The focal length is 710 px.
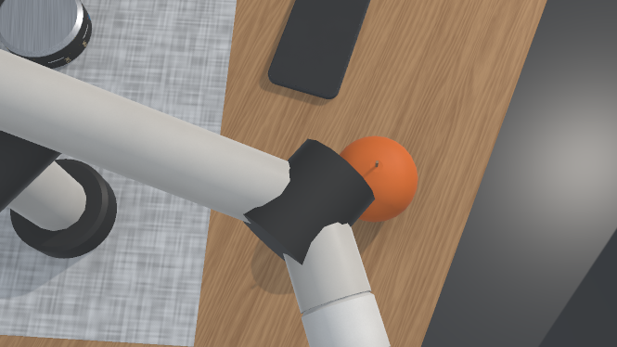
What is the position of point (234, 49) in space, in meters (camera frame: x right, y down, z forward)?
(-0.075, -0.126, 0.732)

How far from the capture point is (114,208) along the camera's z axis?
67.0cm

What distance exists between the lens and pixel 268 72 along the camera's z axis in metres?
0.71

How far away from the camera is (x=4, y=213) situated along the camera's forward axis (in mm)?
684

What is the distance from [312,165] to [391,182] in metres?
0.14

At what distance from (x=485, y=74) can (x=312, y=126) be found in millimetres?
183

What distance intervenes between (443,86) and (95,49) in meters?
0.35

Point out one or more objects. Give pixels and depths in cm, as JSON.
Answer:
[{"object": "can", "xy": [44, 24], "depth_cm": 70.8}, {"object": "phone", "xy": [322, 29], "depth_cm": 72.6}]

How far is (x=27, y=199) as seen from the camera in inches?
22.03

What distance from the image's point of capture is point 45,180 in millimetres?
563

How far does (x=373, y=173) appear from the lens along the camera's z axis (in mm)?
608

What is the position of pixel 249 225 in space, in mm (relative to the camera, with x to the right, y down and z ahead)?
(-43, 38, 516)

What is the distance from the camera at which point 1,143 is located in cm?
50.0

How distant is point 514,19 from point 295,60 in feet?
0.76

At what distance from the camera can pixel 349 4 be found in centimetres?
73.4
